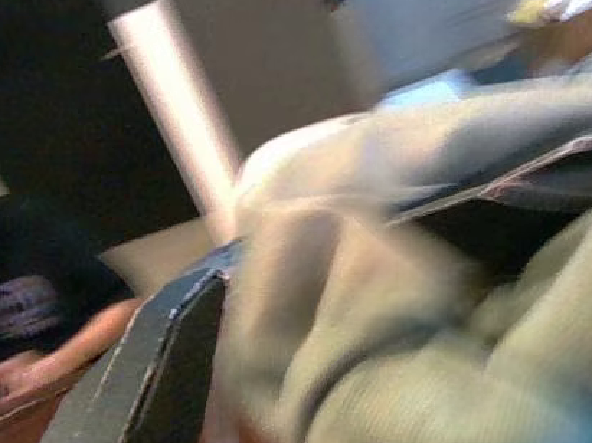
Input: I want to know how far the point at <58, 420> is from the camera. Say it as you would aloud.
Output: Three inches
Input: between the point at <107, 384> and the point at <20, 380> which is further from camera
Output: The point at <20, 380>
Input: how far is it the point at <28, 302> to the point at <18, 332>
Say it as you would aloud.
Output: Two inches
Input: If you measured from the camera, would the point at <18, 332> or the point at <120, 422> be closer?
Output: The point at <120, 422>
